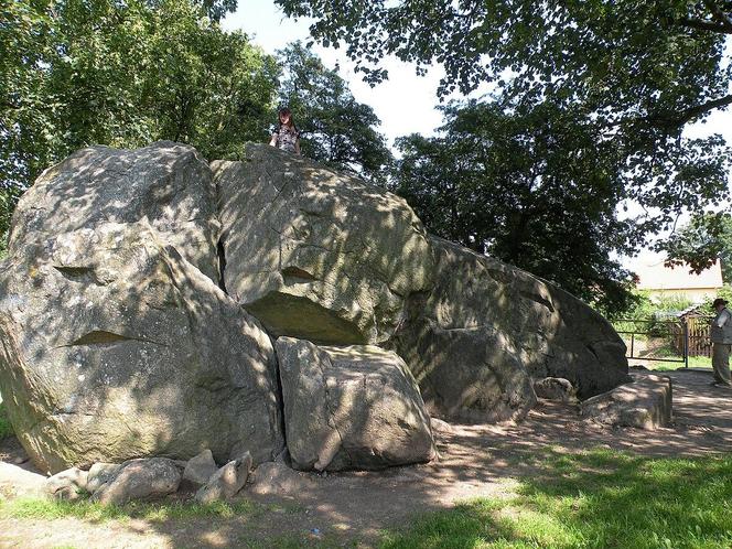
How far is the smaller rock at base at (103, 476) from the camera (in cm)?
505.1
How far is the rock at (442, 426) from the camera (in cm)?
748.8
